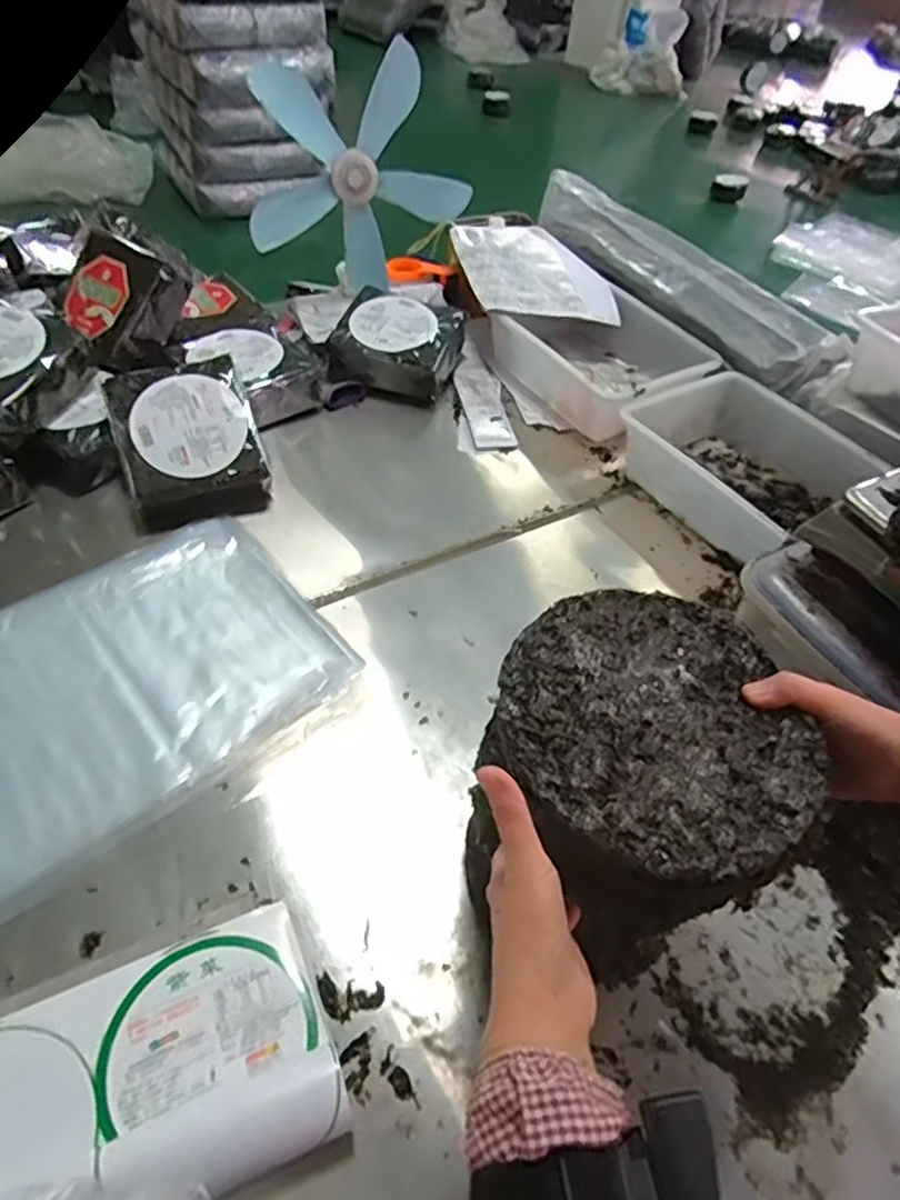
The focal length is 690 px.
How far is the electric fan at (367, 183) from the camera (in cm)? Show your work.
Edge pixels: (386, 50), (385, 292)
Real size ≈ 42.6 cm
Size in pixels = √((386 - 385)² + (292 - 50)²) = 242 px
Depth = focal length × real size / size in pixels = 690 × 42.6 / 242 = 121.5 cm
